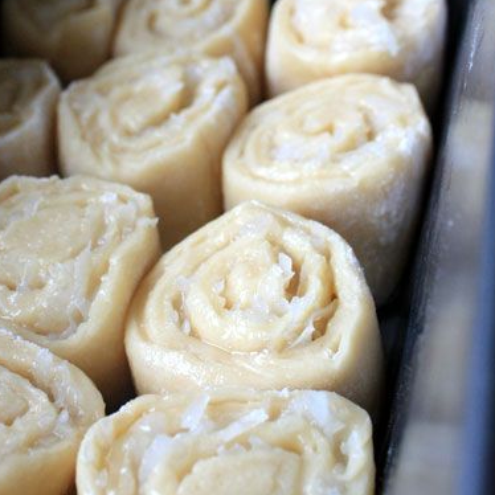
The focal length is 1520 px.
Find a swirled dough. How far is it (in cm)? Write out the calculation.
Position in the image: (256, 311)
Edges: (131, 311), (375, 311)
Apparent span = 375 - 131 = 244 px
Actual span ≈ 5.5 cm
Distance from the camera = focal length · actual span / apparent span = 1520 · 5.5 / 244 = 34.3 cm
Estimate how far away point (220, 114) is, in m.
0.405
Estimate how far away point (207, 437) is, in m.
0.310
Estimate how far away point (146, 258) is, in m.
0.368
